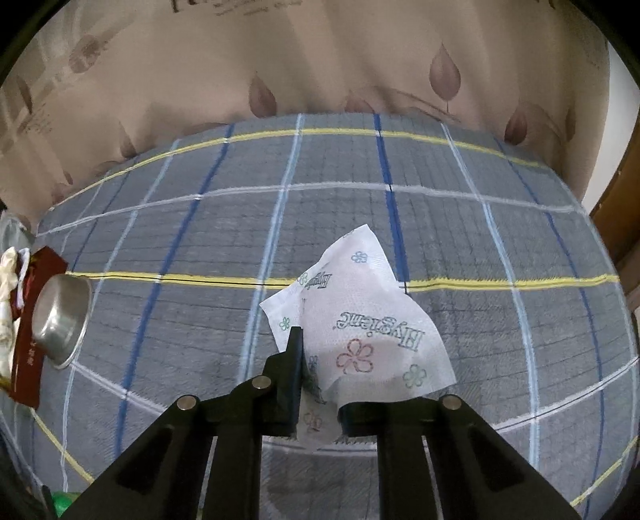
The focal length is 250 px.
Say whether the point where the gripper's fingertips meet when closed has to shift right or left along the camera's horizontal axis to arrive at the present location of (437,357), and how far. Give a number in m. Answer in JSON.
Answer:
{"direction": "right", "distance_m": 0.040}

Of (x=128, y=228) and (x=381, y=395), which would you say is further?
(x=128, y=228)

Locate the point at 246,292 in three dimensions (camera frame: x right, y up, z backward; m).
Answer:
(-0.054, -0.015, -0.176)

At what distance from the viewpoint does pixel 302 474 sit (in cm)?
10.5

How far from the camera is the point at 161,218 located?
23.6cm

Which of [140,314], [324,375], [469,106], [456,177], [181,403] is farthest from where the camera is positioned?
[469,106]

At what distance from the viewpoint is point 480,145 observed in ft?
0.877

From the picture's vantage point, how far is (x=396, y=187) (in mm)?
224

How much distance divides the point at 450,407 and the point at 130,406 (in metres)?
0.208

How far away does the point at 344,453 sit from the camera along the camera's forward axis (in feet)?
0.364

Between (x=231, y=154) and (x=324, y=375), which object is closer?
(x=324, y=375)

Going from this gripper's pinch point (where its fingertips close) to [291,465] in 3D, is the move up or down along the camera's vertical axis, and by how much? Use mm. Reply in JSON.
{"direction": "down", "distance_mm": 74}

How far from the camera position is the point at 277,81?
258mm

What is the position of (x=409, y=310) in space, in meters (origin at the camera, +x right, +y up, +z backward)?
(0.034, -0.015, -0.088)

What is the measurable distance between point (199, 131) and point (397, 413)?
1.411ft

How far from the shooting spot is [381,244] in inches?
7.38

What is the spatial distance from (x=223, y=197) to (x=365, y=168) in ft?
0.506

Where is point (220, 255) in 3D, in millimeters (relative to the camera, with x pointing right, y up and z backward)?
(-84, 14, -198)

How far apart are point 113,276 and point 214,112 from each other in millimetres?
276

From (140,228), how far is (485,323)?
0.353 meters

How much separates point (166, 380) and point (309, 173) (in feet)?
0.758

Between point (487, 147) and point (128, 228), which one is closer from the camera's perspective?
point (128, 228)

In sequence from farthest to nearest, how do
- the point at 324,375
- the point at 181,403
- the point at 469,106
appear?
the point at 469,106 > the point at 324,375 > the point at 181,403

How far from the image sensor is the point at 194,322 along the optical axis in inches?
6.50

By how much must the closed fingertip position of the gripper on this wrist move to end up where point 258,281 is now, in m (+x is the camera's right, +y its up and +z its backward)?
(-0.046, 0.029, -0.051)

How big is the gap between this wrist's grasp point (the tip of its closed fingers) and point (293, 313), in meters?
0.023

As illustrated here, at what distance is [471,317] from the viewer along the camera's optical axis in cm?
14.8
